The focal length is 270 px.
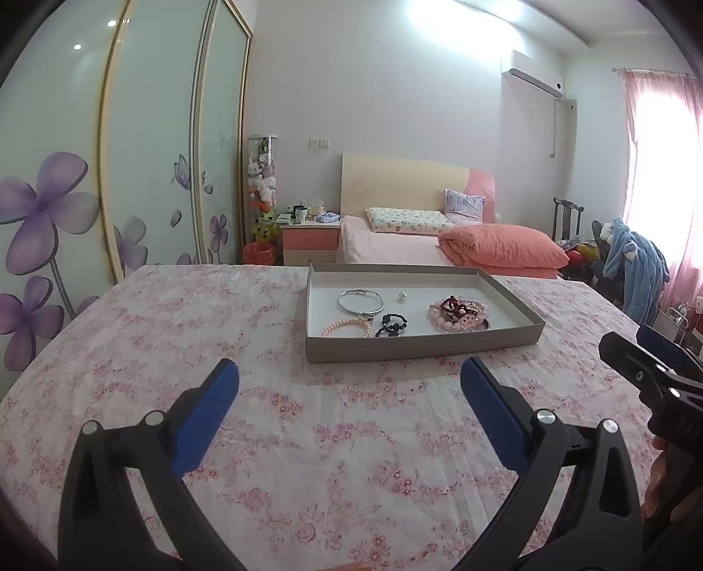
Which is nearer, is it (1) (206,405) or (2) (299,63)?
(1) (206,405)

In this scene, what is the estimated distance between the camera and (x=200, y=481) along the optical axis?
14.0cm

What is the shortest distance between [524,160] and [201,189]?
9.736ft

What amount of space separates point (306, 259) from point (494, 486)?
2061mm

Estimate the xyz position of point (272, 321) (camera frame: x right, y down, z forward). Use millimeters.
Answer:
(-104, 47, 348)

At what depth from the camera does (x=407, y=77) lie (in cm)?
183.7

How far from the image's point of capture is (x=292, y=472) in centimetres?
16.4

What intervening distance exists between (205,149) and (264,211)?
791 millimetres

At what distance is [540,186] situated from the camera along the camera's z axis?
2.326 meters

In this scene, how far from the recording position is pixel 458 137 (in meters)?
2.097

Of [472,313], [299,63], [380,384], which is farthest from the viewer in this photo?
[299,63]

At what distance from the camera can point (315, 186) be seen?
2.211 m

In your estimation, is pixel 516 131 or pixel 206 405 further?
pixel 516 131

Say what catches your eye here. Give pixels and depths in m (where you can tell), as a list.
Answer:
- floral cloth (176,334): 0.298 m
- curtained window (655,176)
- silver bangle (360,302)
- grey tray (422,345): 0.284 m
- pink bead strand (345,327)

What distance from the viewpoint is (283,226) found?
1.994 m

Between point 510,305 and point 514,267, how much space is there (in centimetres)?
104.4

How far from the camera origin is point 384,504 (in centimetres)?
14.4

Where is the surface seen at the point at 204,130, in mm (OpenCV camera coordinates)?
(-904, -962, 1280)
